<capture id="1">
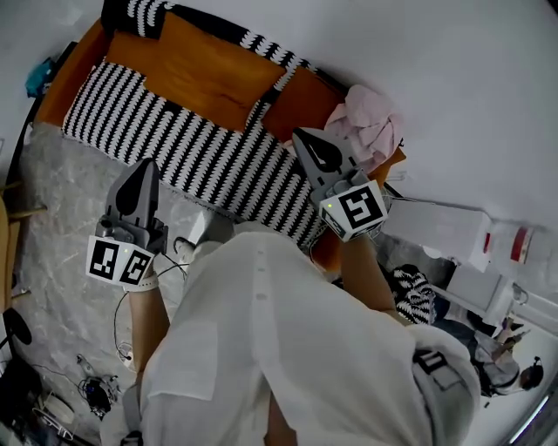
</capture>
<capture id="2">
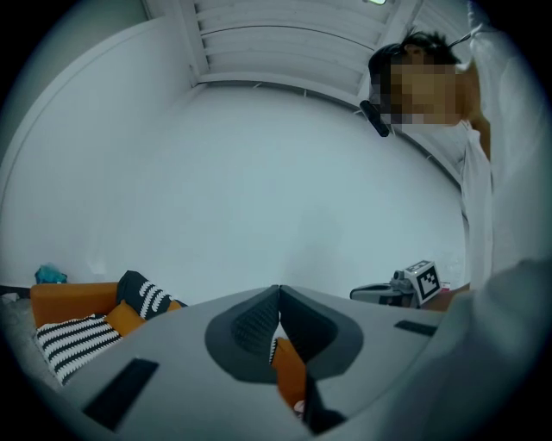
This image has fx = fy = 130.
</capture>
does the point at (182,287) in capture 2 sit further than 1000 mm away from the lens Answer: No
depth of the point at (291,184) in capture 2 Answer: Around 801 mm
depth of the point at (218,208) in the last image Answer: Around 743 mm
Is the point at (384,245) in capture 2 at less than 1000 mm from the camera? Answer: Yes
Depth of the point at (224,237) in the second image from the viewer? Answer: Around 696 mm
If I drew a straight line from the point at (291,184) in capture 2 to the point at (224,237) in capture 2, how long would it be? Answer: Around 513 mm
